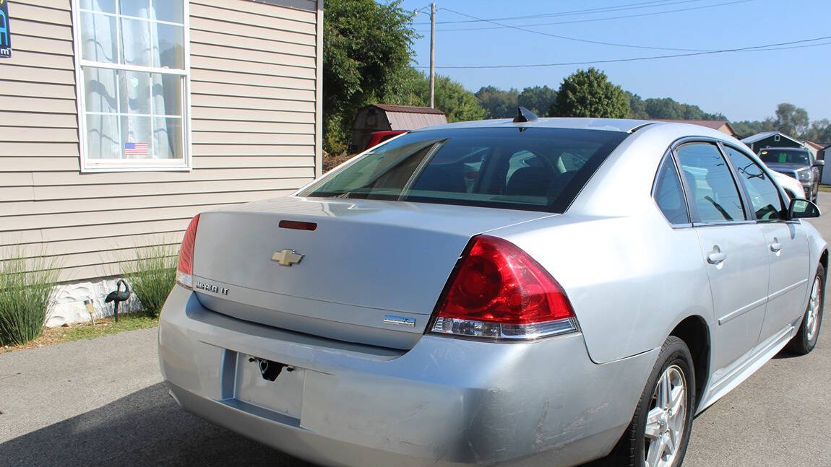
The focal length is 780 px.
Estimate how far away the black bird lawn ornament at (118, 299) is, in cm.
649.2
